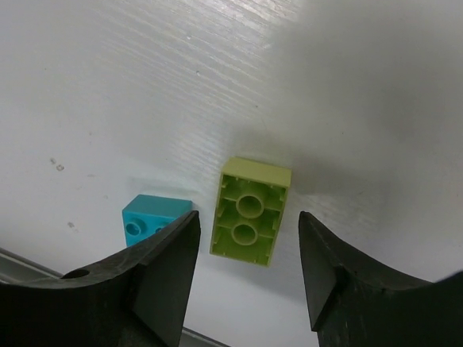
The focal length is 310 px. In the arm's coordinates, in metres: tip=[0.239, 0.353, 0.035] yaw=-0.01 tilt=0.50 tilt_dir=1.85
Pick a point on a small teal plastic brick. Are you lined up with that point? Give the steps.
Small teal plastic brick: at (148, 213)
Going straight down, the gripper lands at: (248, 219)
Offset right in the picture ~ -0.052 m
Offset up in the picture ~ -0.002 m
Picture right, in the arm's axes = (cos(yaw), sin(yaw)) = (cos(-0.01), sin(-0.01)) = (1.000, -0.010)
Picture up, in the arm's axes = (-sin(yaw), cos(yaw)) = (0.010, 1.000)
Move = offset right * picture right + offset up * picture up = -0.052 * (1.000, -0.010) + (-0.002) * (0.010, 1.000) = (-0.052, -0.001) m
New position = tip + move = (0.239, 0.353) + (-0.052, -0.001) = (0.187, 0.352) m
Distance to move = sqrt((-0.052)**2 + (-0.001)**2) = 0.052 m
Lined up (within 0.02 m)? 0.052 >= 0.02, so no
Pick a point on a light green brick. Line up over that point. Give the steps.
Light green brick: at (254, 187)
Going straight down, the gripper lands at: (248, 219)
Offset right in the picture ~ 0.004 m
Offset up in the picture ~ 0.017 m
Picture right, in the arm's axes = (cos(yaw), sin(yaw)) = (cos(-0.01), sin(-0.01)) = (1.000, -0.010)
Picture up, in the arm's axes = (-sin(yaw), cos(yaw)) = (0.010, 1.000)
Move = offset right * picture right + offset up * picture up = 0.004 * (1.000, -0.010) + 0.017 * (0.010, 1.000) = (0.004, 0.017) m
New position = tip + move = (0.239, 0.353) + (0.004, 0.017) = (0.243, 0.370) m
Distance to move = sqrt(0.004**2 + 0.017**2) = 0.017 m
Lined up to begin with (within 0.02 m)? 0.017 < 0.02, so yes
